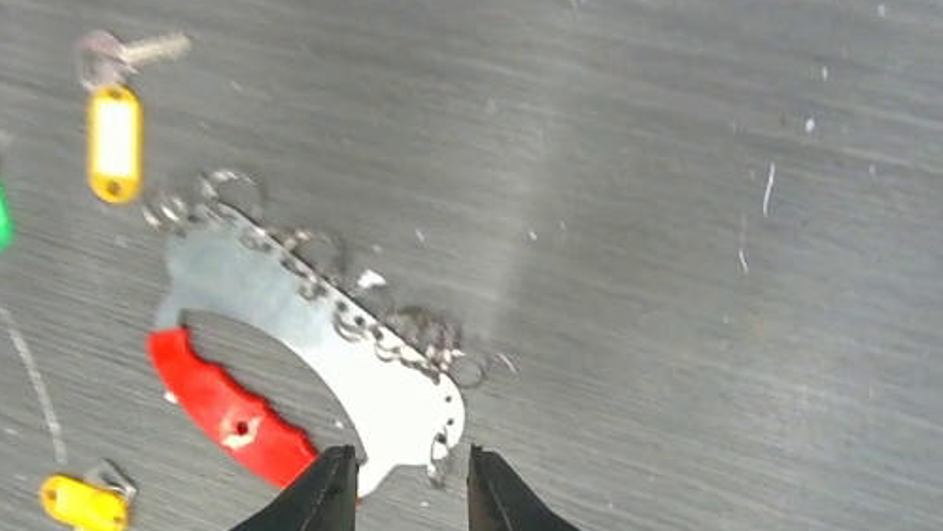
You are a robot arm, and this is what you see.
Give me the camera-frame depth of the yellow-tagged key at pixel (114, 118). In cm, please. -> approx. 31.4 centimetres
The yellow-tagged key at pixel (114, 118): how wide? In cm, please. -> approx. 2.3 centimetres
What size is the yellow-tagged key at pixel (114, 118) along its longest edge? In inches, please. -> approx. 1.9 inches
